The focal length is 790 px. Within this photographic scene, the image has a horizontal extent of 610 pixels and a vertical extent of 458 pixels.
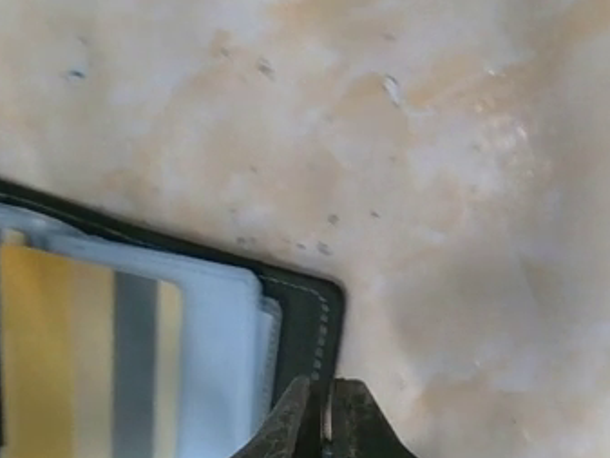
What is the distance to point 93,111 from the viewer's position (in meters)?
0.202

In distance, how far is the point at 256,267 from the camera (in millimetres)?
185

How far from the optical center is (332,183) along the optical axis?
178 millimetres

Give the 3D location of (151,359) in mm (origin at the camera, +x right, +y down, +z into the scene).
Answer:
(-39, 33, 200)

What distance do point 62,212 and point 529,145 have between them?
122mm

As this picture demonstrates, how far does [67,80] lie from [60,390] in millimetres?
82

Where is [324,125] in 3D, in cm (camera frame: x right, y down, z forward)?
(0.5, -2.3, 17.6)

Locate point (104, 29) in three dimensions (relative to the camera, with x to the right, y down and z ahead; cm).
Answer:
(-4.8, -4.8, 19.6)

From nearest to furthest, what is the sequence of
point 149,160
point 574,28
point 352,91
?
point 574,28 → point 352,91 → point 149,160

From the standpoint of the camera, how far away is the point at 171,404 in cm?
20.0

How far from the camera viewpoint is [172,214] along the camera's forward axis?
0.199 m

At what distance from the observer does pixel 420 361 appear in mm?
177

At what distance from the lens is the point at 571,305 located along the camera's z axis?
0.525 ft

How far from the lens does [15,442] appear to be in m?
0.222

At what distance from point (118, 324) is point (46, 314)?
22mm

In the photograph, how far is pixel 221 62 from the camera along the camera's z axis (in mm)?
184

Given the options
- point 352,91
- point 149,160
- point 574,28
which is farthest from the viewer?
point 149,160

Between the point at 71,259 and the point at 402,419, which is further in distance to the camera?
the point at 71,259

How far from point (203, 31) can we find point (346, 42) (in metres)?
0.035

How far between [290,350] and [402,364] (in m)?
0.027

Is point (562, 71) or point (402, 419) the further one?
point (402, 419)

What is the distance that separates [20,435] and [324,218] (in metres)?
0.112
